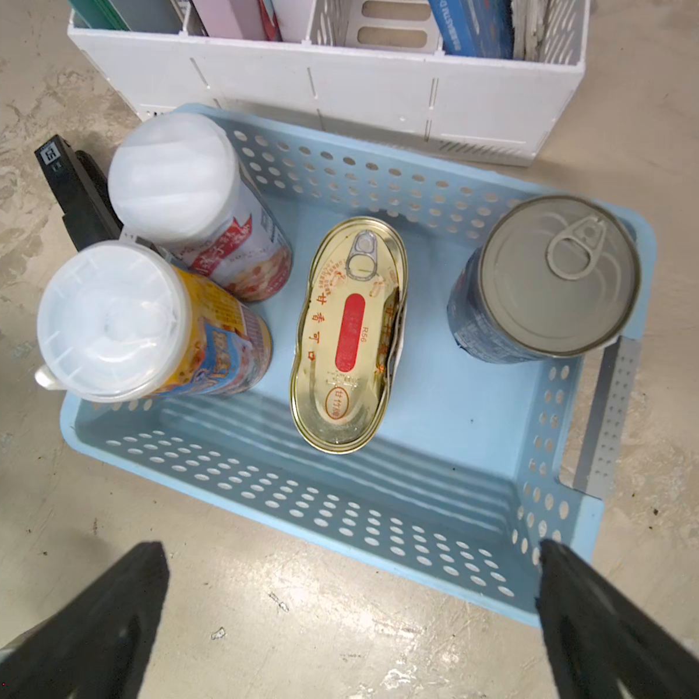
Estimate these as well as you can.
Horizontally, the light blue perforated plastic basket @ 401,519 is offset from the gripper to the right.
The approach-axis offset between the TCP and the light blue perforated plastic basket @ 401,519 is 131 mm.
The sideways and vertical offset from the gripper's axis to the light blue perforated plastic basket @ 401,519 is 34 mm right and 134 mm down.
